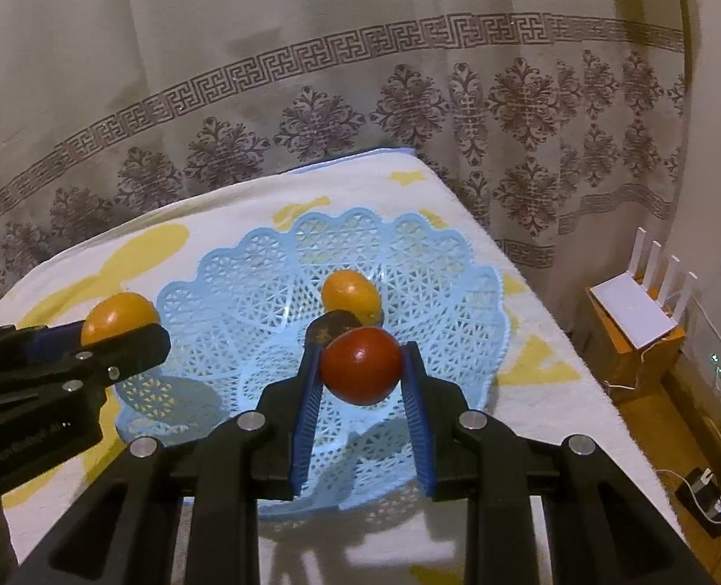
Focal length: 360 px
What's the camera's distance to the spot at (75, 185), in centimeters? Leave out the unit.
47

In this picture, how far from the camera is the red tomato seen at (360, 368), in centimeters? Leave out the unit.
11

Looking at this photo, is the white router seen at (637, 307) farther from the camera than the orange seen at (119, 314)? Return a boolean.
True

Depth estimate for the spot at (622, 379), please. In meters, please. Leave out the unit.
0.70

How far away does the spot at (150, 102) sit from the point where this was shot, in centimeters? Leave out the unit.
44

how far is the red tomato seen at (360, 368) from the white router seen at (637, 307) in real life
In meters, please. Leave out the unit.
0.91

